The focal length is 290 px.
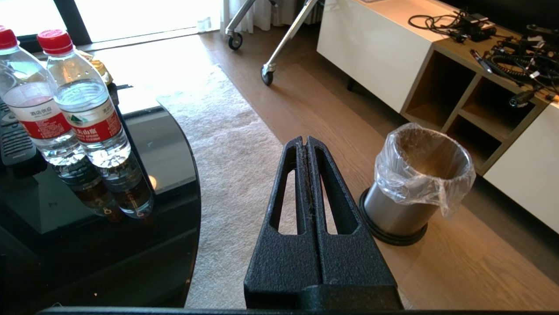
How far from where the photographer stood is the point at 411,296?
0.792m

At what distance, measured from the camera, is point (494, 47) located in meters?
0.926

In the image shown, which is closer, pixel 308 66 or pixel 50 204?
pixel 50 204

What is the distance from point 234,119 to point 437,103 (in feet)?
2.854

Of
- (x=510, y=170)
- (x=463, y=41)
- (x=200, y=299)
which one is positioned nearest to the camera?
(x=200, y=299)

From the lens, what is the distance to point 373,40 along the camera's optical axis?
1.201 metres

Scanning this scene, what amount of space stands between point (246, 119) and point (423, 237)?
83.1 centimetres

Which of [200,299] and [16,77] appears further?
[200,299]

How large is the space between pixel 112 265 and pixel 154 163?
0.176 meters

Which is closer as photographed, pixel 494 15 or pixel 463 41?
pixel 463 41

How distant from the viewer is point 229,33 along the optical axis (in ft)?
5.409

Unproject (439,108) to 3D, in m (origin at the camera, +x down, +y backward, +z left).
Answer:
(-0.203, -1.196, -0.667)

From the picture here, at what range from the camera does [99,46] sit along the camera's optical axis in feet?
5.394

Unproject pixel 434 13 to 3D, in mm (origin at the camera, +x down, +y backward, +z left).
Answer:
(-574, -1153, -619)

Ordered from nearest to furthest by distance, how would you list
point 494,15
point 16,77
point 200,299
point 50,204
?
point 16,77, point 50,204, point 200,299, point 494,15

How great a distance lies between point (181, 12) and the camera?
1.843m

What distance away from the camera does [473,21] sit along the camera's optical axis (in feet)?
3.386

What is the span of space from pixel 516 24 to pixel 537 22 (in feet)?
0.204

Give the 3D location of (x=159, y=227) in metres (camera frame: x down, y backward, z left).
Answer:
(0.098, -0.402, 0.169)

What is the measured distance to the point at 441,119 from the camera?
1.149 m

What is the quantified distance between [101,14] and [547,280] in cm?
231.4

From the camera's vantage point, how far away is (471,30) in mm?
1009

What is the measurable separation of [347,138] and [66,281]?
1.080 m
